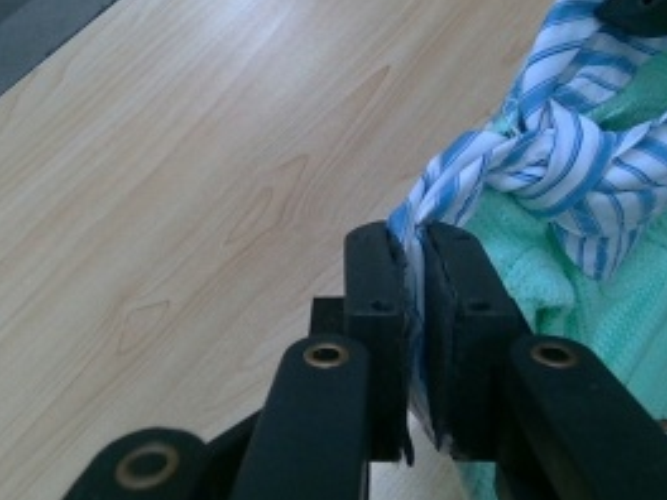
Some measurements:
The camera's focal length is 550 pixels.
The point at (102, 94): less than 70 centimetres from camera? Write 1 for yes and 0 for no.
1

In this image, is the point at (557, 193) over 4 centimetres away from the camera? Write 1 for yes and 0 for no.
1

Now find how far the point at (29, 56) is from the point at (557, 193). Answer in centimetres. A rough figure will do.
129 centimetres.

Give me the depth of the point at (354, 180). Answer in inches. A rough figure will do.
11 inches.

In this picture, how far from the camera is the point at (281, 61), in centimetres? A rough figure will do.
31 centimetres.

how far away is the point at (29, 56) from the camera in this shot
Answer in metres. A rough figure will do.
1.13 metres.

